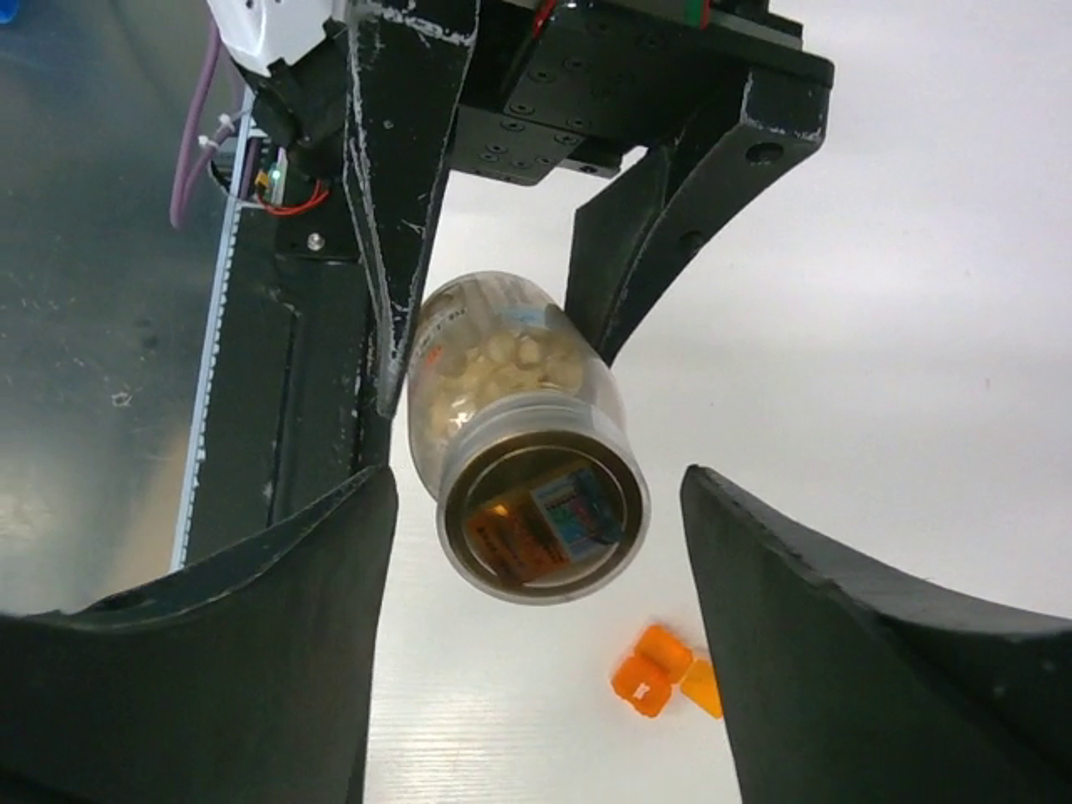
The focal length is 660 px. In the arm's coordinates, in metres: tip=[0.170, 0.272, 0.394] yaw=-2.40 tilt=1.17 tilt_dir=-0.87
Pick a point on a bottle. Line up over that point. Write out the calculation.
Bottle: at (523, 456)
Spot straight below the gripper: (538, 480)
Error right in the picture ≈ -0.006 m
Error up in the picture ≈ -0.002 m
Picture right, in the arm's axes = (cos(yaw), sin(yaw)) = (cos(-2.40), sin(-2.40)) = (-0.737, -0.675)
Picture up, in the arm's axes = (-sin(yaw), cos(yaw)) = (0.675, -0.737)
Move = error right × picture right + error up × picture up = -0.006 × (-0.737, -0.675) + (-0.002) × (0.675, -0.737) = (0.003, 0.006) m
Target = tip + move = (0.170, 0.272) + (0.003, 0.006) = (0.173, 0.278) m
Distance to move = √(0.003² + 0.006²) = 0.007 m
Already lined up (within 0.02 m)? 0.007 < 0.02, so yes
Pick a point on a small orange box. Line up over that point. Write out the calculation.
Small orange box: at (639, 682)
Spot straight below the gripper: (538, 480)
Error right in the picture ≈ 0.104 m
Error up in the picture ≈ -0.087 m
Picture right, in the arm's axes = (cos(yaw), sin(yaw)) = (cos(-2.40), sin(-2.40)) = (-0.737, -0.675)
Picture up, in the arm's axes = (-sin(yaw), cos(yaw)) = (0.675, -0.737)
Move = error right × picture right + error up × picture up = 0.104 × (-0.737, -0.675) + (-0.087) × (0.675, -0.737) = (-0.135, -0.006) m
Target = tip + move = (0.170, 0.272) + (-0.135, -0.006) = (0.035, 0.266) m
Distance to move = √((-0.135)² + (-0.006)²) = 0.135 m
Already lined up (within 0.02 m)? 0.135 ≥ 0.02, so no
